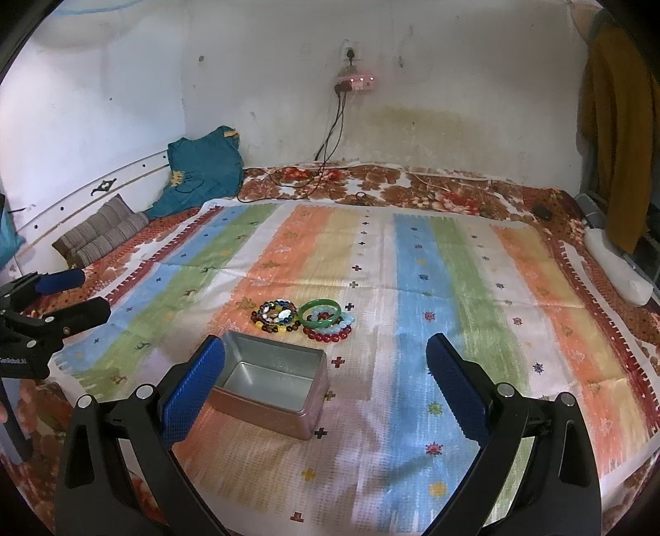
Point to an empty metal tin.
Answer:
(270, 386)

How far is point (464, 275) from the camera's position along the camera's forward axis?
50.7 centimetres

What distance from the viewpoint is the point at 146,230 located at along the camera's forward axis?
29.98 inches

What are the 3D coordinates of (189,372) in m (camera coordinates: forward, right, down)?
(0.078, -0.052, 0.038)

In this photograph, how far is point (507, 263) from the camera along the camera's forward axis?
0.542 metres

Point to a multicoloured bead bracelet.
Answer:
(275, 316)

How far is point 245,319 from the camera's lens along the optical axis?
42.1cm

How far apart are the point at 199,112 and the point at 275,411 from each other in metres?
1.477

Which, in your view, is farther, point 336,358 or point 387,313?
point 387,313

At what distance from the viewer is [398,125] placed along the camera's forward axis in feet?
3.019

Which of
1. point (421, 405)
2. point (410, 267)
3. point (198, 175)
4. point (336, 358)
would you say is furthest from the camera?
point (198, 175)

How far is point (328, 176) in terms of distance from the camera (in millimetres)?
1038

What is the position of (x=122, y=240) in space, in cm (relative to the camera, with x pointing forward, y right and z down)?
(68.5, -74.8, -10.7)

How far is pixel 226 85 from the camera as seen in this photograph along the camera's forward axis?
963 mm

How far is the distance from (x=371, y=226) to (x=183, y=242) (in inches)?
22.01

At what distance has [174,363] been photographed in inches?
12.78

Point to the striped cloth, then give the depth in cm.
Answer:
(454, 289), 46.9 cm

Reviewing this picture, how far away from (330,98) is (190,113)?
0.817 m

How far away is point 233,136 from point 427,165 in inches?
37.47

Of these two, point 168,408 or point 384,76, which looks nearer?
point 168,408
